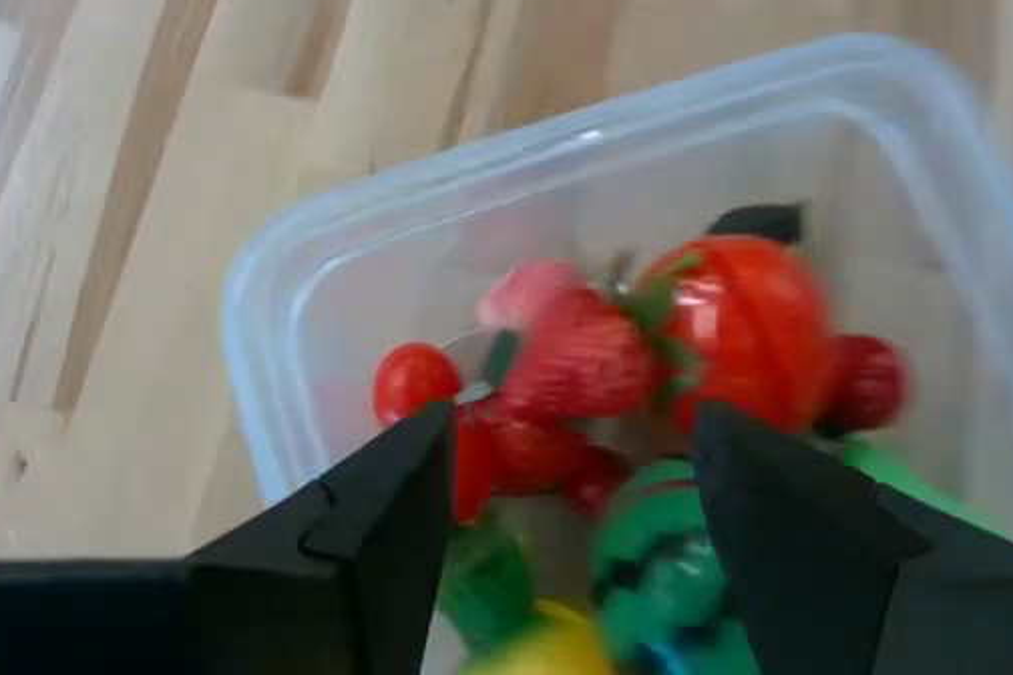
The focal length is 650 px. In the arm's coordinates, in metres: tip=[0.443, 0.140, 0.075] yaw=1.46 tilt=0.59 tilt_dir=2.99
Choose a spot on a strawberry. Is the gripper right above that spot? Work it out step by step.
Strawberry: pixel (583, 372)
Going straight down, the gripper lands at: (565, 447)
Gap right in the picture ≈ 0.002 m
Gap up in the picture ≈ 0.015 m
Picture right, in the arm's axes = (cos(yaw), sin(yaw)) = (cos(1.46), sin(1.46)) = (0.111, 0.994)
Picture up, in the arm's axes = (-sin(yaw), cos(yaw)) = (-0.994, 0.111)
Move = gap right * picture right + gap up * picture up = 0.002 * (0.111, 0.994) + 0.015 * (-0.994, 0.111) = (-0.015, 0.004) m
New position = tip + move = (0.443, 0.140) + (-0.015, 0.004) = (0.428, 0.144) m
Distance to move = sqrt((-0.015)^2 + 0.004^2) = 0.016 m
Lined up (within 0.02 m)? 0.016 < 0.02, so yes
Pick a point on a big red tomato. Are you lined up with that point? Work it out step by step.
Big red tomato: pixel (748, 316)
Going straight down, the gripper lands at: (565, 447)
Gap right in the picture ≈ 0.040 m
Gap up in the picture ≈ 0.029 m
Picture right, in the arm's axes = (cos(yaw), sin(yaw)) = (cos(1.46), sin(1.46)) = (0.111, 0.994)
Picture up, in the arm's axes = (-sin(yaw), cos(yaw)) = (-0.994, 0.111)
Move = gap right * picture right + gap up * picture up = 0.040 * (0.111, 0.994) + 0.029 * (-0.994, 0.111) = (-0.024, 0.043) m
New position = tip + move = (0.443, 0.140) + (-0.024, 0.043) = (0.419, 0.183) m
Distance to move = sqrt((-0.024)^2 + 0.043^2) = 0.049 m
Lined up (within 0.02 m)? 0.049 >= 0.02, so no
